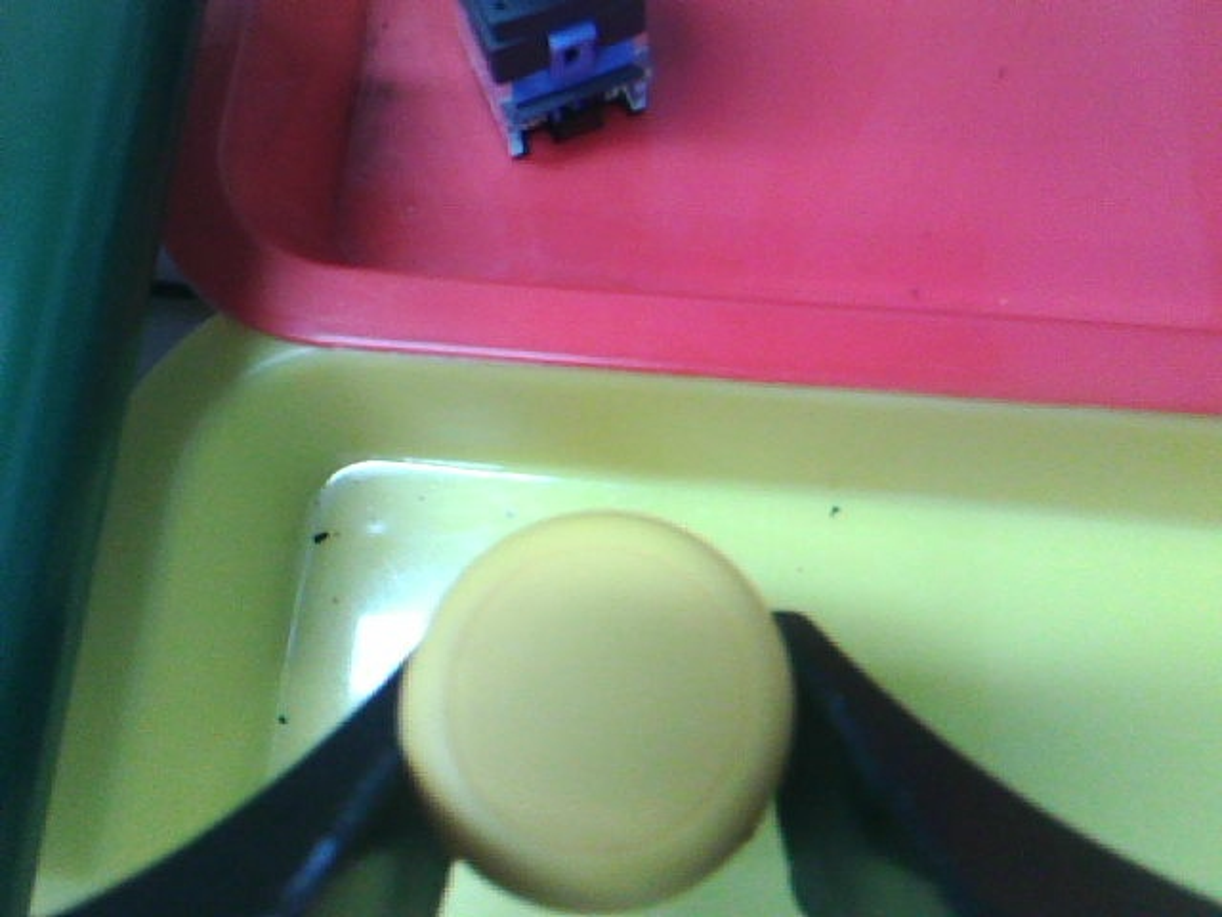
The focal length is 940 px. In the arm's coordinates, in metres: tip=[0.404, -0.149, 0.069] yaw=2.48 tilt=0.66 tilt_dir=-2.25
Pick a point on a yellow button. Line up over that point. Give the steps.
Yellow button: pixel (596, 711)
Spot straight below the gripper: (628, 695)
Offset right in the picture ≈ -0.003 m
Offset up in the picture ≈ -0.002 m
Picture right, in the arm's axes = (cos(yaw), sin(yaw)) = (cos(2.48), sin(2.48)) = (-0.789, 0.614)
Picture up, in the arm's axes = (-sin(yaw), cos(yaw)) = (-0.614, -0.789)
Move = offset right * picture right + offset up * picture up = -0.003 * (-0.789, 0.614) + (-0.002) * (-0.614, -0.789) = (0.004, 0.000) m
New position = tip + move = (0.404, -0.149) + (0.004, 0.000) = (0.408, -0.149) m
Distance to move = sqrt(0.004^2 + 0.000^2) = 0.004 m
Already lined up (within 0.02 m)? 0.004 < 0.02, so yes
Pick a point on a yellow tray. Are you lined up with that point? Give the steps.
Yellow tray: pixel (1012, 562)
Spot straight below the gripper: (628, 695)
Offset right in the picture ≈ 0.071 m
Offset up in the picture ≈ 0.024 m
Picture right, in the arm's axes = (cos(yaw), sin(yaw)) = (cos(2.48), sin(2.48)) = (-0.789, 0.614)
Picture up, in the arm's axes = (-sin(yaw), cos(yaw)) = (-0.614, -0.789)
Move = offset right * picture right + offset up * picture up = 0.071 * (-0.789, 0.614) + 0.024 * (-0.614, -0.789) = (-0.071, 0.025) m
New position = tip + move = (0.404, -0.149) + (-0.071, 0.025) = (0.333, -0.124) m
Distance to move = sqrt((-0.071)^2 + 0.025^2) = 0.075 m
Lined up (within 0.02 m)? 0.075 >= 0.02, so no
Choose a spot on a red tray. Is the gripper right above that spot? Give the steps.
Red tray: pixel (948, 195)
Spot straight below the gripper: (628, 695)
Offset right in the picture ≈ 0.066 m
Offset up in the picture ≈ 0.096 m
Picture right, in the arm's axes = (cos(yaw), sin(yaw)) = (cos(2.48), sin(2.48)) = (-0.789, 0.614)
Picture up, in the arm's axes = (-sin(yaw), cos(yaw)) = (-0.614, -0.789)
Move = offset right * picture right + offset up * picture up = 0.066 * (-0.789, 0.614) + 0.096 * (-0.614, -0.789) = (-0.111, -0.035) m
New position = tip + move = (0.404, -0.149) + (-0.111, -0.035) = (0.293, -0.184) m
Distance to move = sqrt((-0.111)^2 + (-0.035)^2) = 0.116 m
Lined up (within 0.02 m)? 0.116 >= 0.02, so no
